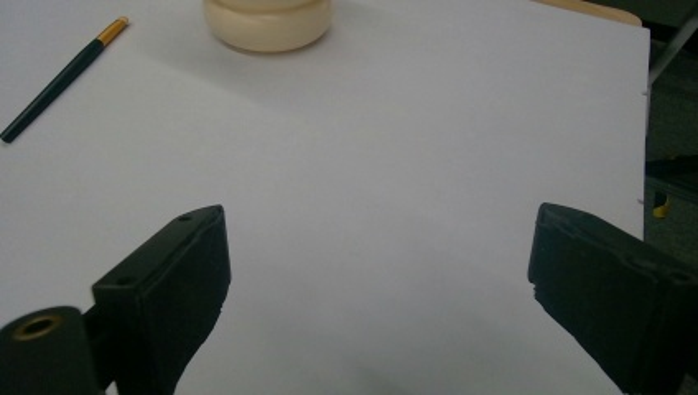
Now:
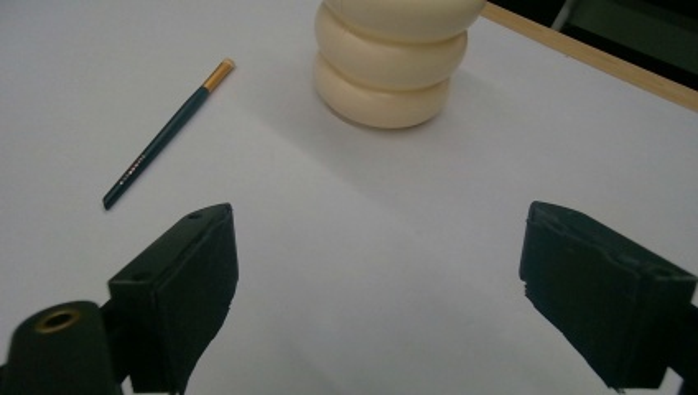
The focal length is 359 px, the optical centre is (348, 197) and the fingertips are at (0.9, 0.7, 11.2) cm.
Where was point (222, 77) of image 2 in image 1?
[117, 31]
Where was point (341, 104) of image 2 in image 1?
[231, 35]
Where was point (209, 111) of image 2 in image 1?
[107, 59]
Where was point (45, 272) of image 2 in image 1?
out of view
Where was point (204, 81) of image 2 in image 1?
[98, 35]
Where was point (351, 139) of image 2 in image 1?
[248, 65]
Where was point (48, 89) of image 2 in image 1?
out of view
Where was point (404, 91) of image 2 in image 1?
[287, 9]
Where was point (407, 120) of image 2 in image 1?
[298, 40]
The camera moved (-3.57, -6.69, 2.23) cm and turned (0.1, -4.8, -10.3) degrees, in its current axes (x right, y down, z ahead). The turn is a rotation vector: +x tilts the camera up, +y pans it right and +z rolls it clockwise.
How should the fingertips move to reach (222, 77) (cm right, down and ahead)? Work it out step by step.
Match in image 1: (117, 31)
Lens distortion: small
Without the rotation = (117, 31) rotated by (-0.1, 4.8, 10.3) degrees = (189, 5)
Disparity in y = 5 − 77 = -72 px
Pixels from centre = 5 − 197 = -192 px
Depth = (focal length × move down − pixels from centre × move ahead) ÷ disparity = (359 × (-6.69) − (-192) × 2.23) ÷ (-72) = (-2401.71 − (-428.16)) ÷ (-72) = -1973.55 ÷ (-72) = 27.4 cm
Right of the camera = (x − centre x) × depth ÷ focal length = (222 − 348) × 27.4 ÷ 359 = -9.6 cm
Down from the camera = (y − centre y) × depth ÷ focal length = (77 − 197) × 27.4 ÷ 359 = -9.2 cm
Offset = (right, down, depth) − fingertips = (-9.6, -9.2, 27.4) − (0.9, 0.7, 11.2) = (-10.5, -9.9, 16.2) cm
Between the fingers? no
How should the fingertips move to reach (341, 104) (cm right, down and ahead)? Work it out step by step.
Match in image 1: (231, 35)
Lens distortion: small
Without the rotation = (231, 35) rotated by (-0.1, 4.8, 10.3) degrees = (293, 24)
Disparity in y = 24 − 104 = -80 px
Pixels from centre = 24 − 197 = -173 px
Depth = (focal length × move down − pixels from centre × move ahead) ÷ disparity = (359 × (-6.69) − (-173) × 2.23) ÷ (-80) = (-2401.71 − (-385.79)) ÷ (-80) = -2015.92 ÷ (-80) = 25.2 cm
Right of the camera = (x − centre x) × depth ÷ focal length = (341 − 348) × 25.2 ÷ 359 = -0.5 cm
Down from the camera = (y − centre y) × depth ÷ focal length = (104 − 197) × 25.2 ÷ 359 = -6.5 cm
Offset = (right, down, depth) − fingertips = (-0.5, -6.5, 25.2) − (0.9, 0.7, 11.2) = (-1.4, -7.2, 14.0) cm
Between the fingers? no
